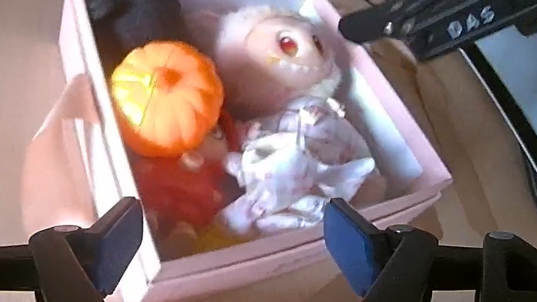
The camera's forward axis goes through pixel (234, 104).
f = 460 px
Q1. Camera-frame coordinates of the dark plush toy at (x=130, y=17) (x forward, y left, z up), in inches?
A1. 9.9, 2.3, 1.8

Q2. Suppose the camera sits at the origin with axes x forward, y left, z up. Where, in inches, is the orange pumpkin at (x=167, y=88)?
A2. 8.2, 1.2, 0.1

